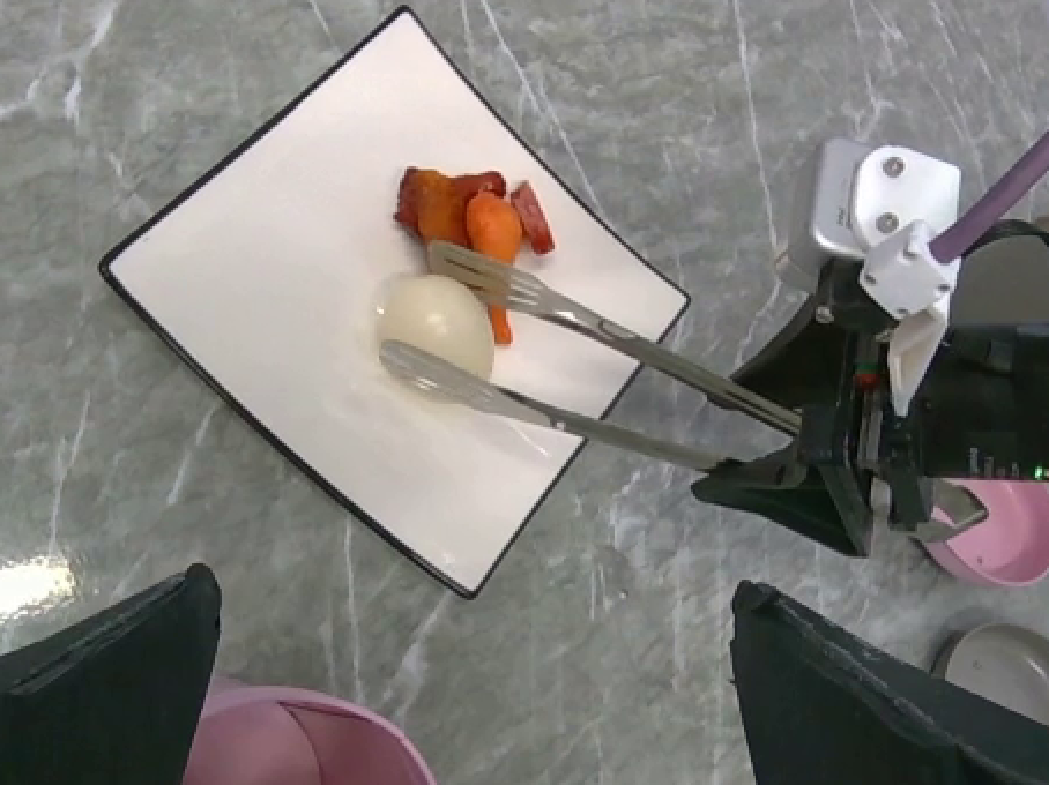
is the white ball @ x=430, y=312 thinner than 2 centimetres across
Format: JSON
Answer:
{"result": false}
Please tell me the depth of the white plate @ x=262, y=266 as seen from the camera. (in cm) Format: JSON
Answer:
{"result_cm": 40.9}
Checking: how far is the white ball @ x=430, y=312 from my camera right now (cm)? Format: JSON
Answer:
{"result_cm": 41.1}
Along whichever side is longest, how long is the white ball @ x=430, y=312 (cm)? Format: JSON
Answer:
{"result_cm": 5.2}
